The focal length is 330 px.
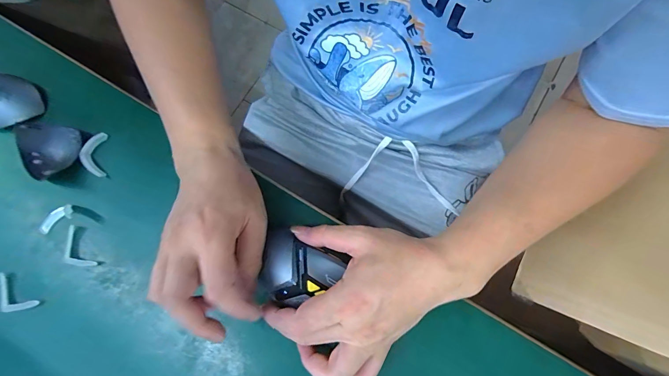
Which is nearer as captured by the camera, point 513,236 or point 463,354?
point 513,236

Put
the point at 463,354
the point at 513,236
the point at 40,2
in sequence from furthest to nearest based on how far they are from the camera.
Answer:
the point at 40,2
the point at 463,354
the point at 513,236

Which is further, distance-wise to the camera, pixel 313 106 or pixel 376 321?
pixel 313 106

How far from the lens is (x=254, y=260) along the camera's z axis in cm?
27.9

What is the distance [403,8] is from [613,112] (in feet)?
0.630

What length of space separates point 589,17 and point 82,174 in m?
0.446

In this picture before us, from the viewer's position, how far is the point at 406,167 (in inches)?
18.08

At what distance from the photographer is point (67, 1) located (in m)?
0.483

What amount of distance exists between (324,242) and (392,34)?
0.207 meters

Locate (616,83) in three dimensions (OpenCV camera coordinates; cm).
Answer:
(20.8, -7.7, 24.5)

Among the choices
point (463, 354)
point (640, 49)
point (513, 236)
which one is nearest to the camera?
point (640, 49)

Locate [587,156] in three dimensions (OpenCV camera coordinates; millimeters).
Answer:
(213, -26, 280)

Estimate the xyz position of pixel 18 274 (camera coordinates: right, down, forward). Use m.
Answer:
(-0.304, 0.083, 0.319)

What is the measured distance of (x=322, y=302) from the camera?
252mm

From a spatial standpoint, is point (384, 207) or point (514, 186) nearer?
point (514, 186)

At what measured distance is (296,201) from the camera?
34.5cm

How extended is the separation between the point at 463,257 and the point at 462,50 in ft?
0.559

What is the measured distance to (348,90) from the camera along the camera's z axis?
1.192 ft

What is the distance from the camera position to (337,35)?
1.066 ft

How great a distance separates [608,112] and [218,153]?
32.8 centimetres

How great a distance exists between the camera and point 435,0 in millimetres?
254

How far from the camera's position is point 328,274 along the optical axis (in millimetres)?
283

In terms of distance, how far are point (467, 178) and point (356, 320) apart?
30.5 cm
